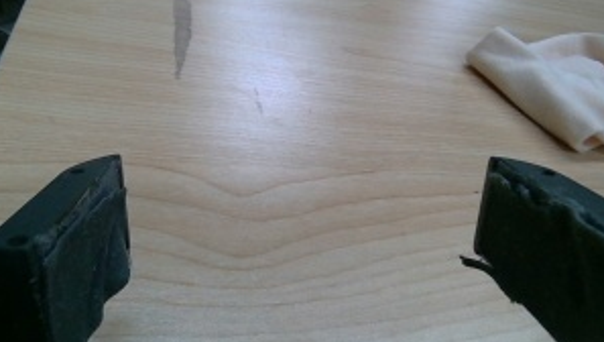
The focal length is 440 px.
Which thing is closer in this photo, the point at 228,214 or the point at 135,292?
the point at 135,292

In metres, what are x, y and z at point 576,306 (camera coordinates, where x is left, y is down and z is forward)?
(-0.045, 0.023, 0.078)

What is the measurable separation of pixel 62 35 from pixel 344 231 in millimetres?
149

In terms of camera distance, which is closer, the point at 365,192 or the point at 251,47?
the point at 365,192

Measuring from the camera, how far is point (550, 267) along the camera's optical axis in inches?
3.27

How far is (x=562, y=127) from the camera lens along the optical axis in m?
0.23

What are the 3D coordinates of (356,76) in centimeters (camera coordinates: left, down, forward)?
(-2.8, -4.8, 23.1)

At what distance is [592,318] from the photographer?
0.245 feet

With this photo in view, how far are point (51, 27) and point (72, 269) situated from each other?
162 millimetres

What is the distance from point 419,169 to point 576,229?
0.382ft

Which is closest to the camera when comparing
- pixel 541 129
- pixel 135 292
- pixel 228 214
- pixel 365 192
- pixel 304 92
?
pixel 135 292

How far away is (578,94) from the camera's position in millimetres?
248

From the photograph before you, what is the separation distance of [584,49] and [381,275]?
0.24 metres

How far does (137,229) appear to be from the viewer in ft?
0.43

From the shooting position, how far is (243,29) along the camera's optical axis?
23.2 centimetres

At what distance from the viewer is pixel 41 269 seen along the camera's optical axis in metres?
0.06

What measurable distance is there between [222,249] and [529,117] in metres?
0.20

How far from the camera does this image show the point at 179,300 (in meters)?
0.12

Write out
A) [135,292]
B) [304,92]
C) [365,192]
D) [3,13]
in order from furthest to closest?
1. [3,13]
2. [304,92]
3. [365,192]
4. [135,292]

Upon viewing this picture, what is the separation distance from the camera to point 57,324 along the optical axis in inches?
2.51

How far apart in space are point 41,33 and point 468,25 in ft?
0.89

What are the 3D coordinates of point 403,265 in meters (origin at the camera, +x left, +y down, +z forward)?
(-0.034, 0.032, 0.153)

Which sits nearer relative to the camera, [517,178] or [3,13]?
[517,178]
